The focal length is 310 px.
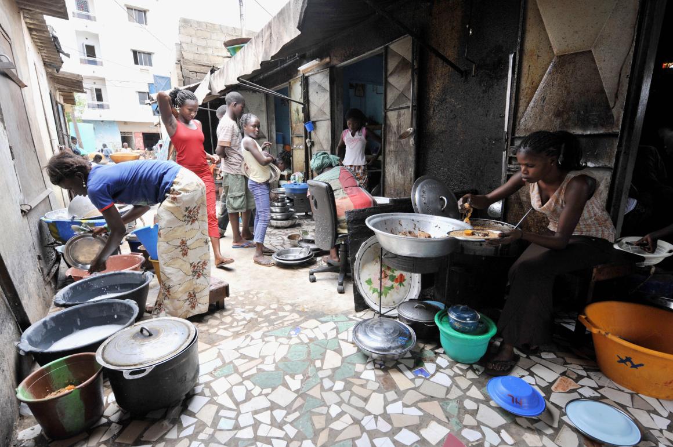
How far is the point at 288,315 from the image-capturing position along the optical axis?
10.2 feet

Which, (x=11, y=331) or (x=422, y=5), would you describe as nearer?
(x=11, y=331)

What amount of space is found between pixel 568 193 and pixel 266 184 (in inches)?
136

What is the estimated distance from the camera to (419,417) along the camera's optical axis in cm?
189

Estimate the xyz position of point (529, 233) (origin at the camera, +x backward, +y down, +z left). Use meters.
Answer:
(-2.10, 0.07, -1.31)

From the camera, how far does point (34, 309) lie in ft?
8.92

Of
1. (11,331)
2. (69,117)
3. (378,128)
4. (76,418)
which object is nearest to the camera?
(76,418)

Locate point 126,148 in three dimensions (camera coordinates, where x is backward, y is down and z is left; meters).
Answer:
(-22.39, -5.43, 15.14)

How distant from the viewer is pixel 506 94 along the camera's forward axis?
317 cm

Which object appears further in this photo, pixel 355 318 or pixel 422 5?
pixel 422 5

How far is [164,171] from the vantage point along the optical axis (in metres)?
2.71

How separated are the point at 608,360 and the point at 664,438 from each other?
0.48 meters

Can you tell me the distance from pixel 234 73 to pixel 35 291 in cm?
441

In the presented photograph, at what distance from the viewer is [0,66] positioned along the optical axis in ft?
11.0

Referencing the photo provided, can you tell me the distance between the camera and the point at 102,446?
5.63ft

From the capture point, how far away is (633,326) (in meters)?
2.34

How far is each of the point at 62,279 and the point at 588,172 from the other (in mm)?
5986

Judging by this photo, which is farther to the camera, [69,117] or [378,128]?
[69,117]

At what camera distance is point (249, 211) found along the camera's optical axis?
16.3 ft

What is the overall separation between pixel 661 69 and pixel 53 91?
54.8 ft

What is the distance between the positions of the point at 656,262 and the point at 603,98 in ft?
4.40

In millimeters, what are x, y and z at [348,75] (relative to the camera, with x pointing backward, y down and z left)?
(-7371, -3507, -282)

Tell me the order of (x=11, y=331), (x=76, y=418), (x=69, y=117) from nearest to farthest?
(x=76, y=418) < (x=11, y=331) < (x=69, y=117)
